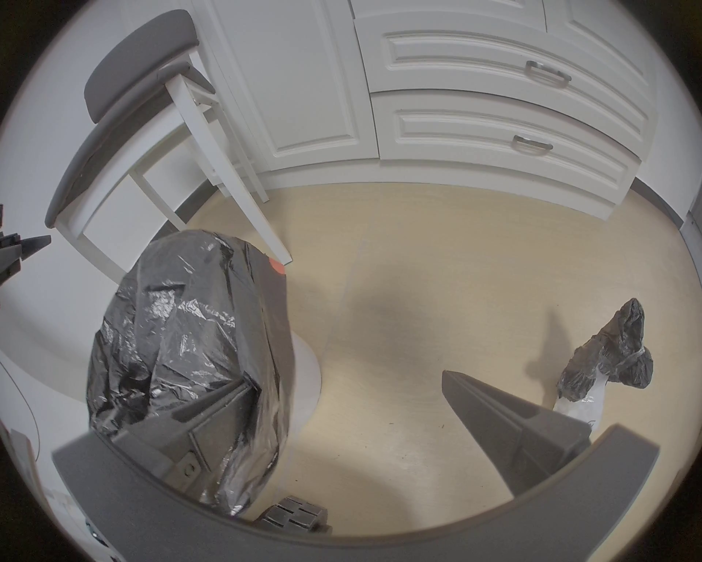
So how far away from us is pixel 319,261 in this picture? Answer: The camera is 42.2 centimeters from pixel 319,261.
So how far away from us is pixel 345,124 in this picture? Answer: The camera is 41.5 centimeters from pixel 345,124.
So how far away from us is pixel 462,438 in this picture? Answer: The camera is 19.2 centimeters from pixel 462,438.
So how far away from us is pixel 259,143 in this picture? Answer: The camera is 50.9 centimeters from pixel 259,143.
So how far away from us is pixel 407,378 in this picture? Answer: The camera is 25.9 centimeters from pixel 407,378.
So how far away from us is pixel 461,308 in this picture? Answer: The camera is 29.6 centimeters from pixel 461,308.
